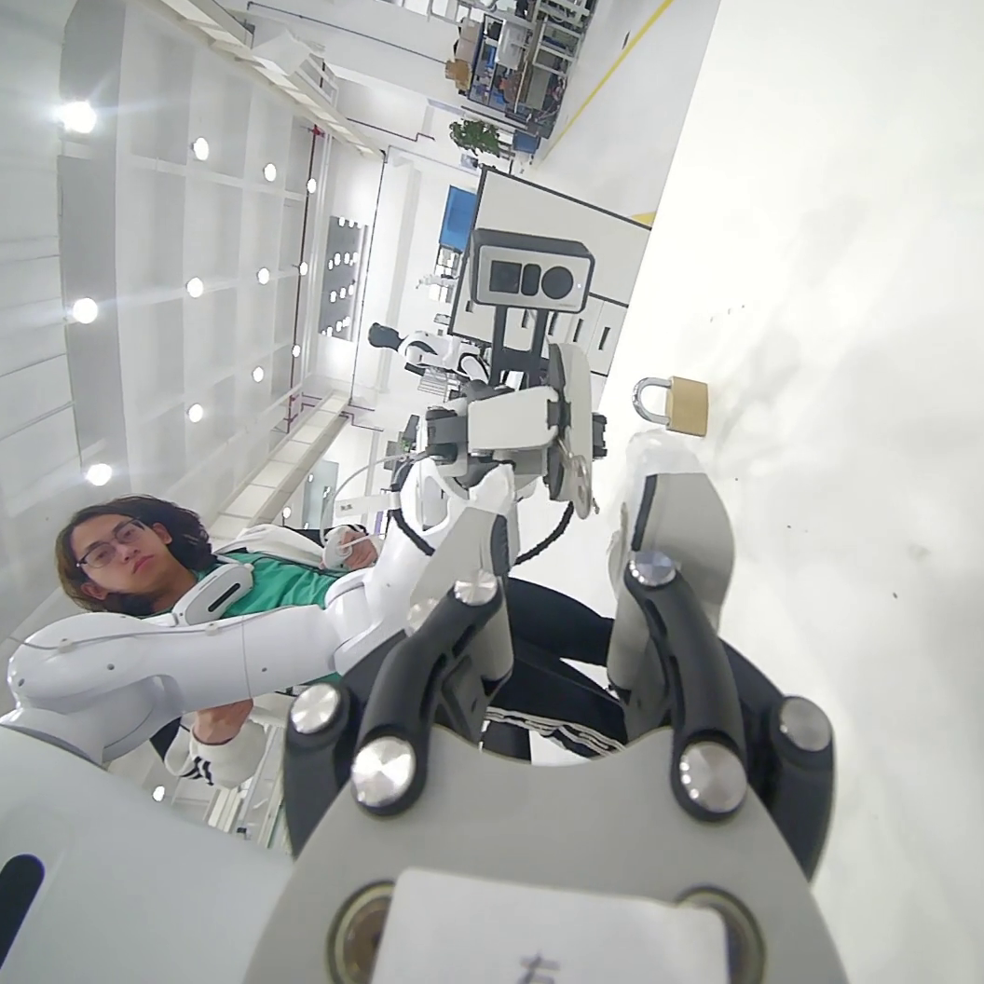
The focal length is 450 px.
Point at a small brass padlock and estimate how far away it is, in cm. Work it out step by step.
Location: (684, 415)
Edges: (667, 428), (677, 376)
Apparent size = √((677 − 667)² + (428 − 376)²) = 53 px
Real size ≈ 4.1 cm
Depth = focal length × real size ÷ apparent size = 450 × 4.1 ÷ 53 = 34.8 cm
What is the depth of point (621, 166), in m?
2.84
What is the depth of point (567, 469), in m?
0.23
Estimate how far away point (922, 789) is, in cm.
15.8
